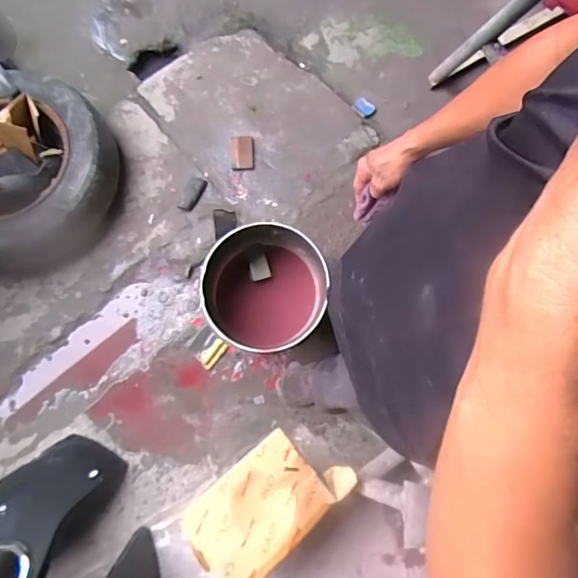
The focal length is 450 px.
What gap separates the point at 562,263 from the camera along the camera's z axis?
0.545ft

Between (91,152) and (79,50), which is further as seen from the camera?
(79,50)

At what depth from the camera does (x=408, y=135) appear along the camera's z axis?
0.594 m

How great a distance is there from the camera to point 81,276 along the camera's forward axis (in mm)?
1393

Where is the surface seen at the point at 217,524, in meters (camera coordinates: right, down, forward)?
(-0.165, 0.540, 1.112)

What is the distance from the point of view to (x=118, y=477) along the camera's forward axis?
1.297 m

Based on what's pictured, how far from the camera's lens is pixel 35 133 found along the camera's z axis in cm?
127.2

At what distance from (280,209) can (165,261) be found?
1.290ft

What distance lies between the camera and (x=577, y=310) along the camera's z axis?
0.166 metres

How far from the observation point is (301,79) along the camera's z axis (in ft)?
4.795

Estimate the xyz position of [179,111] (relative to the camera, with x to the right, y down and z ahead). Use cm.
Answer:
(-36.5, -59.4, 146.2)

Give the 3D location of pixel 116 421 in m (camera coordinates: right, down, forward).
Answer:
(-0.488, 0.370, 1.327)

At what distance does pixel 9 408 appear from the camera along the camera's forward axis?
4.353 feet

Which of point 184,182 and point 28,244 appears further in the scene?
point 184,182

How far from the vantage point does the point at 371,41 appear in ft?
5.035

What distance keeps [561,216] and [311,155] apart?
4.414 feet

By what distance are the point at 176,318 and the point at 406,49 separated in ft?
3.981

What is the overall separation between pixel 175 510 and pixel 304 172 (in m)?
1.053

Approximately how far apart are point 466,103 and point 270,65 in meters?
1.155

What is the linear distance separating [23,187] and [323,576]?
1347 mm

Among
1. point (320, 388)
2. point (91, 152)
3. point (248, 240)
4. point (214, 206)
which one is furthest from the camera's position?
point (214, 206)

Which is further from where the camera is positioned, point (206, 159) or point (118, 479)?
point (206, 159)

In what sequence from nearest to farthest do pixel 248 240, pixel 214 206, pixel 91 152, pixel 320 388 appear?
pixel 320 388, pixel 248 240, pixel 91 152, pixel 214 206
